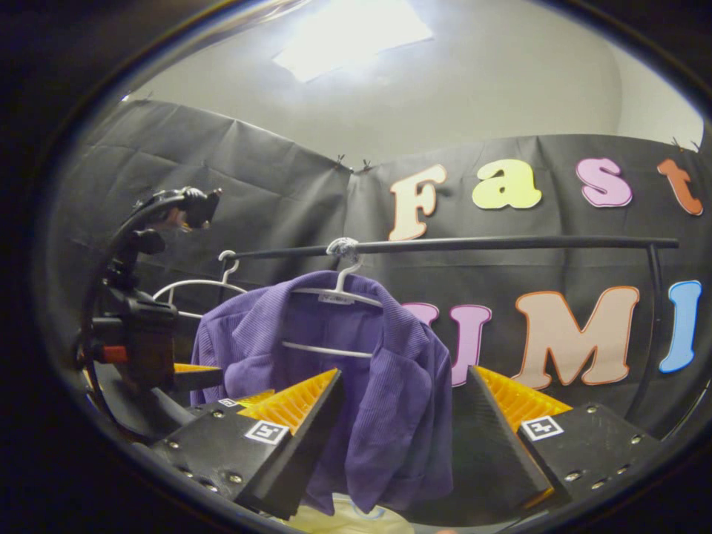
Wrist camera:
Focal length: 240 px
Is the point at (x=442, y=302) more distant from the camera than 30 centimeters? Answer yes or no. Yes
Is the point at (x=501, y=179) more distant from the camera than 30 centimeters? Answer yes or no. Yes
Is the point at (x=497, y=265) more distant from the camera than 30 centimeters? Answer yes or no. Yes
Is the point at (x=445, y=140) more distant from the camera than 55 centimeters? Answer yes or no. Yes
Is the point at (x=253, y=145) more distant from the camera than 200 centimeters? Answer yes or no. No
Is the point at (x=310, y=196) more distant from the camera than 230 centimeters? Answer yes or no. No
